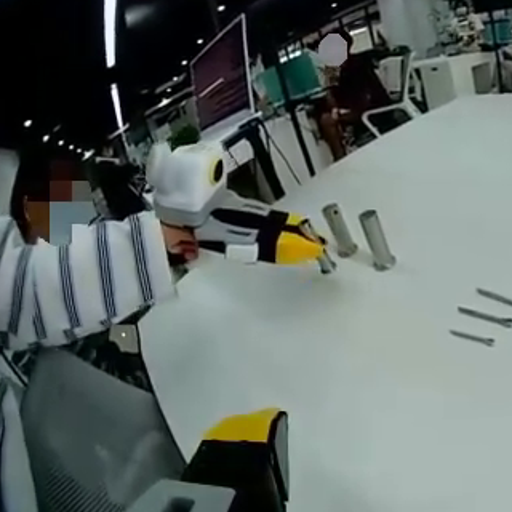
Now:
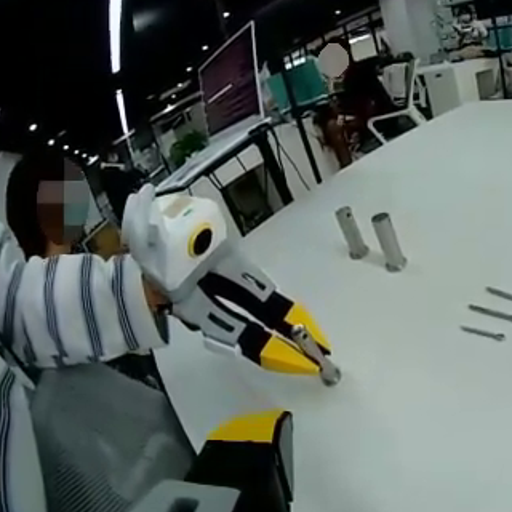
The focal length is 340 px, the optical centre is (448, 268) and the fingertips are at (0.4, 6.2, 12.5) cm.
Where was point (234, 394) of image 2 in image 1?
[224, 395]
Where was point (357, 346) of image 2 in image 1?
[348, 349]
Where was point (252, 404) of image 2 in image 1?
[242, 405]
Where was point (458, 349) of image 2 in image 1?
[448, 353]
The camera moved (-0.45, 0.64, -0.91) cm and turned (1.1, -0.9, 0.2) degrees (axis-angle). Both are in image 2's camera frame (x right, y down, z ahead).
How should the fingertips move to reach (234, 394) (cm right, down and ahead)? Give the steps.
In image 1: (224, 395)
Lens distortion: too large to triangulate
Estimated depth ≈ 27.0 cm
Right of the camera ≈ -21.1 cm
Down from the camera ≈ 12.4 cm
From the fingertips = (right, down, depth) − fingertips = (-21.1, 12.4, 27.0) − (0.4, 6.2, 12.5) = (-21.5, 6.2, 14.5) cm
Would the fingertips close on that exact spot? no
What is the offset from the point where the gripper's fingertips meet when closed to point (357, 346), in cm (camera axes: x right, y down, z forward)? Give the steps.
In image 1: (348, 349)
Lens distortion: small
Without the rotation = (348, 349) rotated by (-1.1, 0.9, -0.2) degrees = (354, 356)
Shift in y = 356 − 346 = 10 px
Pixels from centre = 356 − 268 = 88 px
Depth = (focal length × move down − pixels from centre × move ahead) ÷ shift = (340 × 0.64 − 88 × (-0.91)) ÷ 10 = (217.6 − (-80.08)) ÷ 10 = 297.68 ÷ 10 = 29.8 cm
Right of the camera ≈ -8.3 cm
Down from the camera ≈ 7.2 cm
From the fingertips = (right, down, depth) − fingertips = (-8.3, 7.2, 29.8) − (0.4, 6.2, 12.5) = (-8.7, 1.0, 17.3) cm
Would the fingertips close on that exact spot? no
